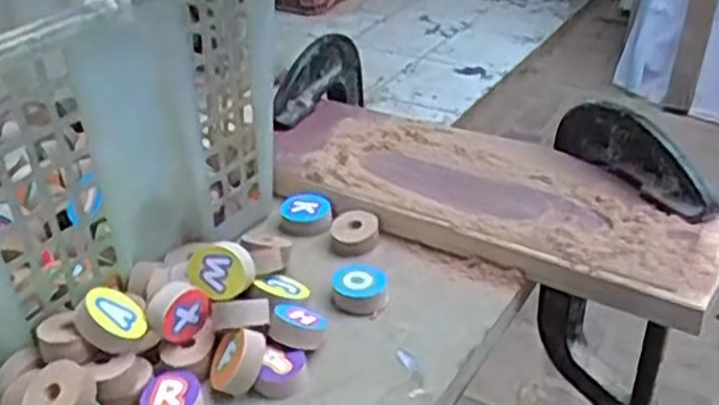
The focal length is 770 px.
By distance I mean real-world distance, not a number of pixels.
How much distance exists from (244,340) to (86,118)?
125mm

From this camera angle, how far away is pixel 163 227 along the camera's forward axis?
428mm

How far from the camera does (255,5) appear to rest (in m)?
0.41

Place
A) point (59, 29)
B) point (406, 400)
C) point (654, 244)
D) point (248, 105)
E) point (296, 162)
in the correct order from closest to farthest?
1. point (59, 29)
2. point (406, 400)
3. point (654, 244)
4. point (248, 105)
5. point (296, 162)

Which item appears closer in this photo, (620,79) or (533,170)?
(533,170)

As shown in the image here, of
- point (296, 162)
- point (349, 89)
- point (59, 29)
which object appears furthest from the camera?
point (349, 89)

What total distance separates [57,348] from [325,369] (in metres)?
0.12

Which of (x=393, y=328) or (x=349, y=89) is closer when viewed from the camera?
(x=393, y=328)

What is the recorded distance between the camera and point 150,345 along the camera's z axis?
1.204 feet

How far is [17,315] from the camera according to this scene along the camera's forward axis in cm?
35.6

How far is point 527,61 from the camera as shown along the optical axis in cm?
276.8

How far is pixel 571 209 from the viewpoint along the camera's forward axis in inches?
17.05

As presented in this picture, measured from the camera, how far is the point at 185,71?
1.282 feet

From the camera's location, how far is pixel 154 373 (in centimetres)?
36.8

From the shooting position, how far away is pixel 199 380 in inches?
14.14

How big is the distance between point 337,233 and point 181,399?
140 millimetres

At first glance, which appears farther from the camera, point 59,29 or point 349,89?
point 349,89

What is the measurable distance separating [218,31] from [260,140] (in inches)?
3.60

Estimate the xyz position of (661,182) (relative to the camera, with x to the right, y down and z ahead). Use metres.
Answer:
(0.169, -0.011, 0.432)

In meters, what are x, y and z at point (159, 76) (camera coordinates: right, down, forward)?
(-0.099, -0.062, 0.383)

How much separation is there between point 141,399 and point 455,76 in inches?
99.52

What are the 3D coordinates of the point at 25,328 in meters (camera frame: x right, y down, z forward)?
(-0.158, 0.060, 0.362)

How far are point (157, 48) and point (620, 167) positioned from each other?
270 mm
